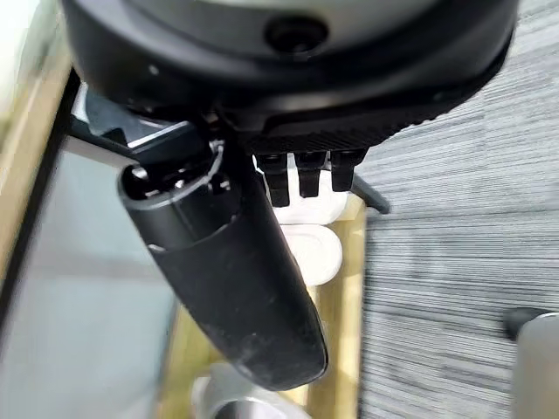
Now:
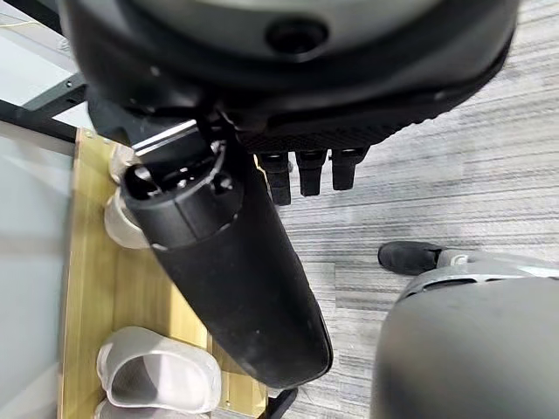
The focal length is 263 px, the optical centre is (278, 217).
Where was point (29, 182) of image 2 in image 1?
hidden
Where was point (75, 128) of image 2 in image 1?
hidden
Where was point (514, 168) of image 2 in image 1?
out of view
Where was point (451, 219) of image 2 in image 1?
out of view
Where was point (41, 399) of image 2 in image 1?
out of view
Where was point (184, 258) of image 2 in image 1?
on the gripper
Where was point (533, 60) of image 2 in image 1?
out of view
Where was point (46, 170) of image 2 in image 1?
hidden
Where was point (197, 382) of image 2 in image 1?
out of view
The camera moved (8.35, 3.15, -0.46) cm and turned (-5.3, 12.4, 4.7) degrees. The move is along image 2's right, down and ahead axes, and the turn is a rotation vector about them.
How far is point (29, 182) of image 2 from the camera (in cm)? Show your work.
Same point in image 1: hidden, so can't triangulate
Depth ~ 42.8 cm
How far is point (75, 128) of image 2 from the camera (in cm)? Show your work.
Same point in image 1: hidden, so can't triangulate
Depth ~ 47.0 cm
